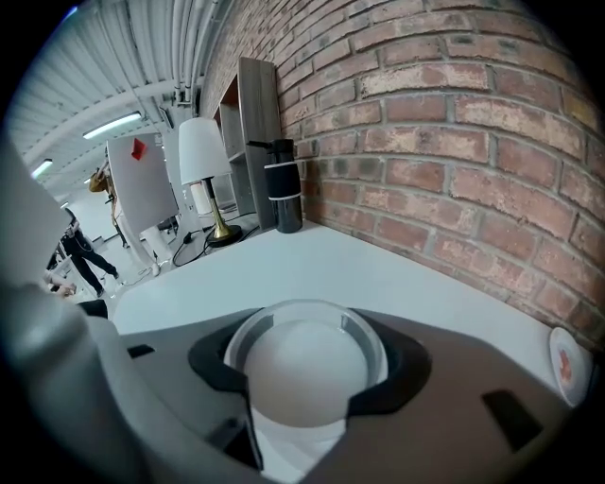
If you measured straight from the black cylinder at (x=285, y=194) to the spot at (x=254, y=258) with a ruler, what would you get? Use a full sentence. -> The spot at (x=254, y=258) lies at a distance from the black cylinder at (x=285, y=194) of about 17.6 cm.
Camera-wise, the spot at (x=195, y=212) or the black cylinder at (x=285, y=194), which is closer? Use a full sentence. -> Of the black cylinder at (x=285, y=194) and the spot at (x=195, y=212), the one nearer the lens is the black cylinder at (x=285, y=194).
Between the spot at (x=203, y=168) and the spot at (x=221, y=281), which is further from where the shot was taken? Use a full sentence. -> From the camera's viewpoint, the farther of the spot at (x=221, y=281) and the spot at (x=203, y=168) is the spot at (x=203, y=168).
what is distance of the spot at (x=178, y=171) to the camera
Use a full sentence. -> The spot at (x=178, y=171) lies at roughly 105.4 cm from the camera.
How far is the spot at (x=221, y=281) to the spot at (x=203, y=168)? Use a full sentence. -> Going straight from the spot at (x=221, y=281) to the spot at (x=203, y=168) covers 28.9 cm.
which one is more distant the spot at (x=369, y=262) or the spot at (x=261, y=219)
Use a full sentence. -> Of the two, the spot at (x=369, y=262) and the spot at (x=261, y=219), the farther is the spot at (x=261, y=219).
